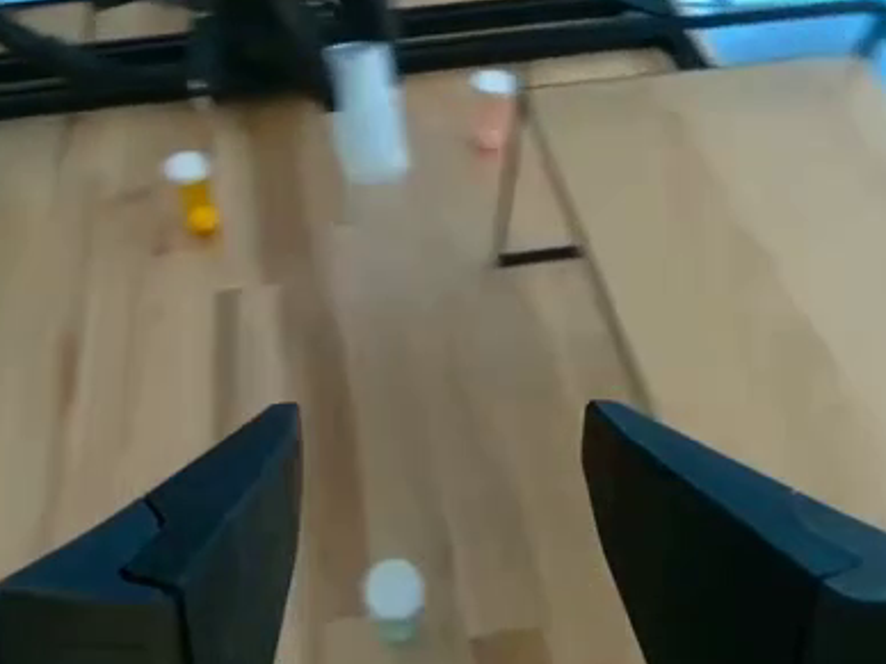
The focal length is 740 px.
Tell me if the white cap at x=393, y=580 would slide into a 4 cm opening without touching the sides.
Yes
Guess how far the white cap at x=393, y=580 is from the lens.
Maybe 33.4 cm.
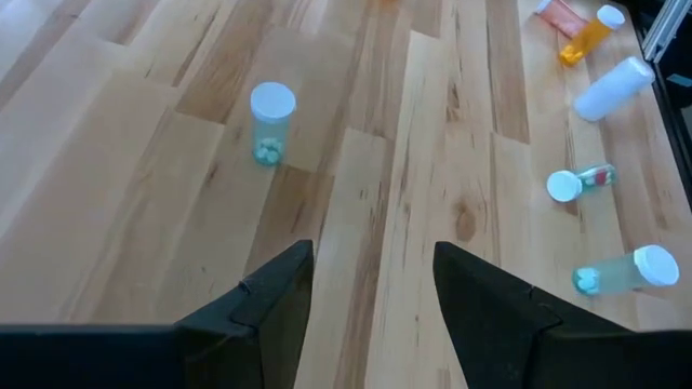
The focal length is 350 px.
Tell me if the white bottle at x=630, y=76 would slide into a 2 cm opening without touching the sides.
No
Guess how far the white bottle at x=630, y=76 is from the lens.
Maybe 32.7 cm.
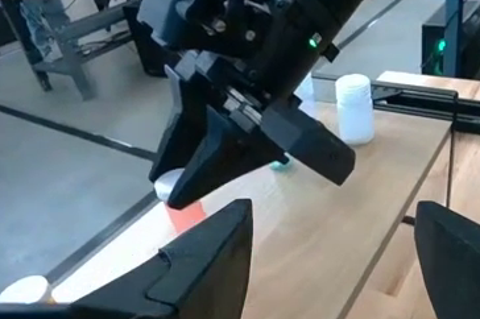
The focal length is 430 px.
Guess how far the white bottle at x=355, y=106 is from the lens.
Maybe 40.6 cm.
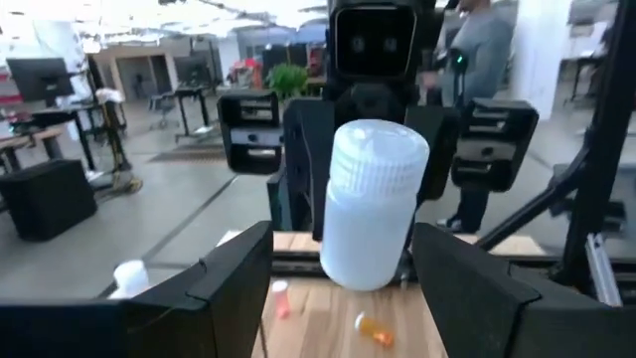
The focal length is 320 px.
Guess how far the ribbed white cap at x=381, y=149 is from the lens.
Maybe 9.8 cm.
